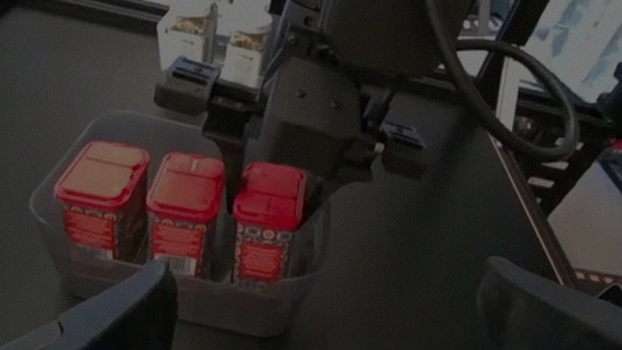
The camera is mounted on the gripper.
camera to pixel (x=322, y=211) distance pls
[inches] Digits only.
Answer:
13.9
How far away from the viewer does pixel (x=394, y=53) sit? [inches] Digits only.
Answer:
8.2
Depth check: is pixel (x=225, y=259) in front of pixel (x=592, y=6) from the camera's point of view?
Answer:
Yes.
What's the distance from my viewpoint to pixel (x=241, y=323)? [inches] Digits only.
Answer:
12.9
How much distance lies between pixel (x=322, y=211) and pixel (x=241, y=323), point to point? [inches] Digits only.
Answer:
4.1
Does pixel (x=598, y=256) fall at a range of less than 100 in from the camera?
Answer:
Yes.
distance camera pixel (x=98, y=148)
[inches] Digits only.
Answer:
12.9
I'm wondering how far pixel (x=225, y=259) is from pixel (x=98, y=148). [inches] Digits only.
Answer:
5.2
